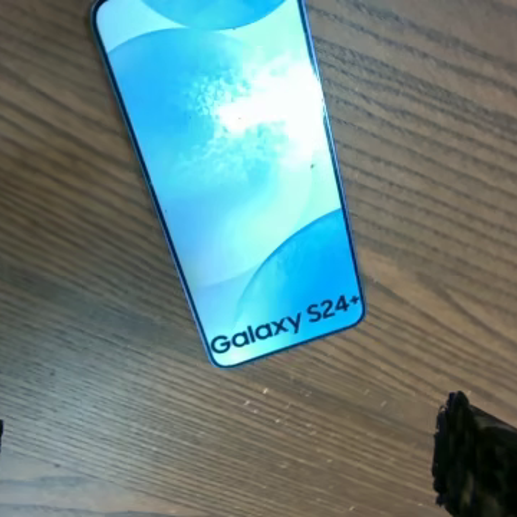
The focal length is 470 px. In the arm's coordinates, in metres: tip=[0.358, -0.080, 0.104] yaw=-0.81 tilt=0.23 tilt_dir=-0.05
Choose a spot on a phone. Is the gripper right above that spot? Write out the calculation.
Phone: at (208, 58)
Where the gripper would land: (176, 266)
Error right in the image ≈ 0.013 m
Error up in the image ≈ 0.080 m
Image right, in the arm's axes = (cos(yaw), sin(yaw)) = (cos(-0.81), sin(-0.81)) = (0.689, -0.724)
Image up, in the arm's axes = (-sin(yaw), cos(yaw)) = (0.724, 0.689)
Move = error right · image right + error up · image up = 0.013 · (0.689, -0.724) + 0.080 · (0.724, 0.689) = (0.067, 0.046) m
New position = tip + move = (0.358, -0.080) + (0.067, 0.046) = (0.425, -0.034) m
Length of the move = √(0.067² + 0.046²) = 0.081 m
Lined up (within 0.02 m)? 0.081 ≥ 0.02, so no
